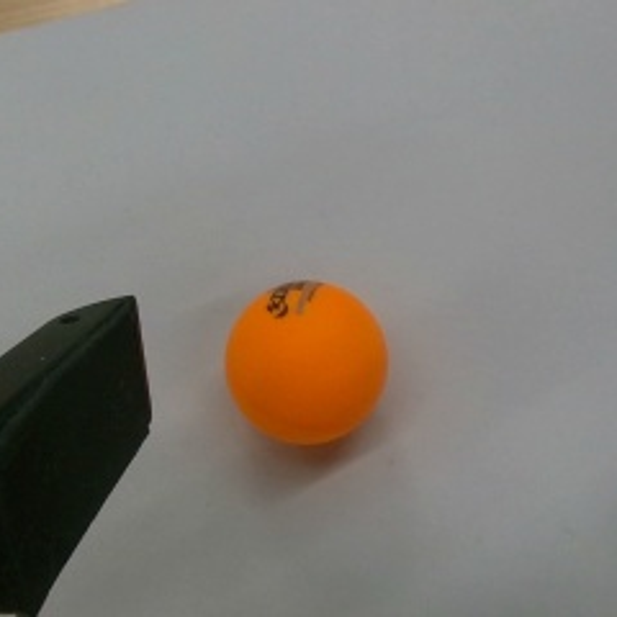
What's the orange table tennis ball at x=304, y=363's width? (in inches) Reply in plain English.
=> The orange table tennis ball at x=304, y=363 is roughly 1.5 inches across.
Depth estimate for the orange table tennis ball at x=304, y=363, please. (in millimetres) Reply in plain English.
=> The orange table tennis ball at x=304, y=363 appears at a camera distance of 124 millimetres.
